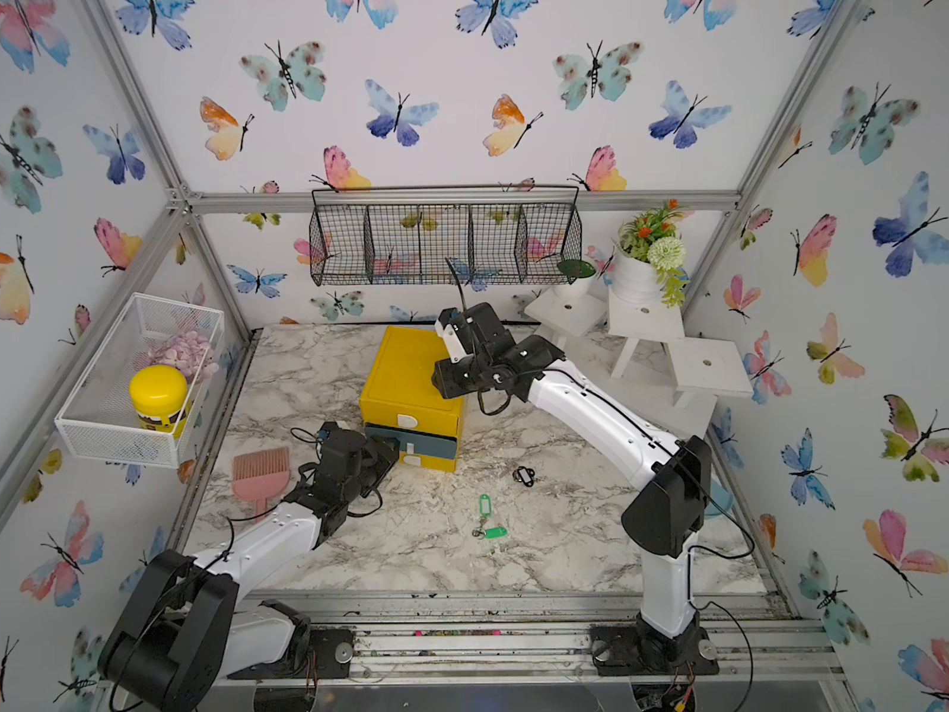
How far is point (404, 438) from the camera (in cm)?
87.2
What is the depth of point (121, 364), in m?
0.758
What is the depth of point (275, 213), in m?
1.001
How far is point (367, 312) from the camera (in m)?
1.257
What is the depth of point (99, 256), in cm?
77.8
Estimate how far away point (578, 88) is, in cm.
82.2
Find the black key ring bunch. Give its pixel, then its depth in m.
(524, 474), 0.963 m
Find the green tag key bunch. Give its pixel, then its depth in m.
(486, 502), 0.928 m
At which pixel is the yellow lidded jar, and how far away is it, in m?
(158, 393), 0.646 m
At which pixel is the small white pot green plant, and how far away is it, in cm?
(576, 274), 104.1 cm
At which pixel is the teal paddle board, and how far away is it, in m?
(722, 499), 0.932 m
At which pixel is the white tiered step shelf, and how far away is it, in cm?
(680, 380), 92.9 cm
